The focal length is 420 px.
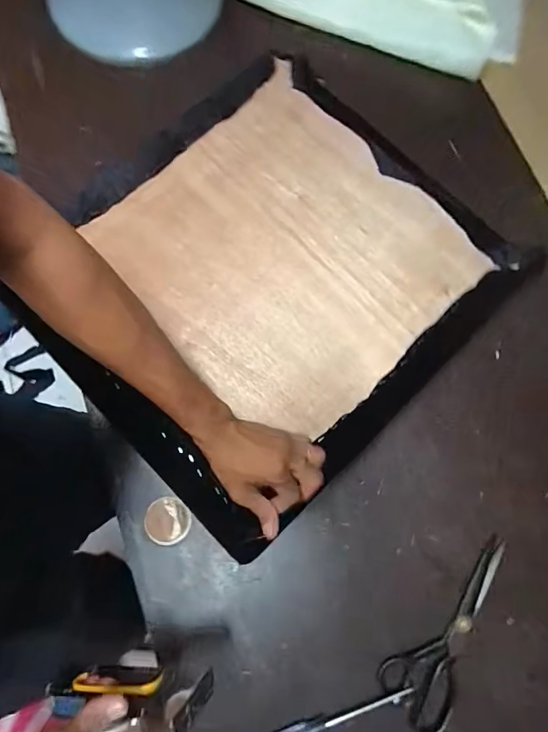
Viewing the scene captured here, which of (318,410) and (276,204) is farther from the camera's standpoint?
(276,204)

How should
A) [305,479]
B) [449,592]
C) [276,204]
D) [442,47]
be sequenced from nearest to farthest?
[305,479]
[449,592]
[276,204]
[442,47]

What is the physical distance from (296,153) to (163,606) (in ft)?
2.122

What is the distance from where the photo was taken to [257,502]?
0.444 metres

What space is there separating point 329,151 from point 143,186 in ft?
0.903

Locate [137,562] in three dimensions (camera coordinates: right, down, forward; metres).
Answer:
(-0.177, 0.256, 0.524)

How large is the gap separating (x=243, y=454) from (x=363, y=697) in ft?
1.112

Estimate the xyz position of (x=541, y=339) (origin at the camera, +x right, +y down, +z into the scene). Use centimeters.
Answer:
(39.8, -3.7, 62.4)

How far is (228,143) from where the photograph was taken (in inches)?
24.96

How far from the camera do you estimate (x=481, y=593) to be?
521 mm

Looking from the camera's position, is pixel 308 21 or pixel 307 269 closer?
pixel 307 269

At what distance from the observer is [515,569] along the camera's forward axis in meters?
0.537

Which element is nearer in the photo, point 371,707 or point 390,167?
point 371,707

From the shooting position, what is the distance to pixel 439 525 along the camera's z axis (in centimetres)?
54.2

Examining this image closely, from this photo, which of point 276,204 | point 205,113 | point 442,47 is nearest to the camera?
point 276,204

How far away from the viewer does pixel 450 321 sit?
58.4 centimetres

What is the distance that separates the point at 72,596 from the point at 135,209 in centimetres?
55.1

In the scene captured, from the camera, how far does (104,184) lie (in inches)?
26.05

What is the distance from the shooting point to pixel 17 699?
442 millimetres

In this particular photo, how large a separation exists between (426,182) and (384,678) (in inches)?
26.32

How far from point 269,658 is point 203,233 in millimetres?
564

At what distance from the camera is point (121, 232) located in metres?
0.588

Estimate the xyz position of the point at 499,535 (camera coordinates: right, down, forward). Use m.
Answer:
(0.306, 0.230, 0.551)
